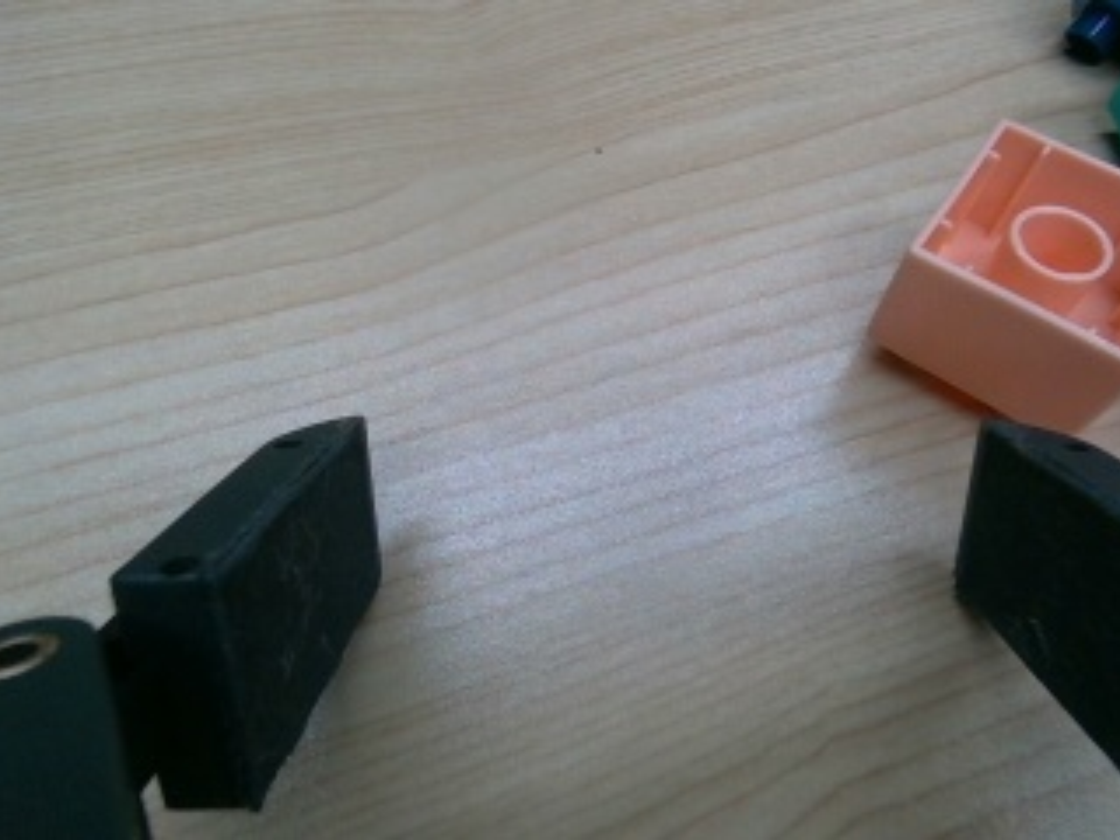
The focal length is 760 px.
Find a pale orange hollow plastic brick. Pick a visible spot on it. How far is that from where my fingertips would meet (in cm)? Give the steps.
Where the fingertips would meet: at (660, 471), depth ~ 11.4 cm
Pale orange hollow plastic brick: at (1030, 306), depth ~ 9.3 cm
Forward = object depth - fingertip depth = 9.3 - 11.4 = -2.1 cm
Right of the fingertips ~ 4.4 cm
Down from the fingertips ~ -2.2 cm
Distance = sqrt(forward**2 + right**2 + down**2) = sqrt((-2.1)**2 + 4.4**2 + (-2.2)**2) = 5.3 cm
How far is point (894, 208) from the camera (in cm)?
13.4
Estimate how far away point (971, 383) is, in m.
0.109
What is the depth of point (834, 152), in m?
0.141
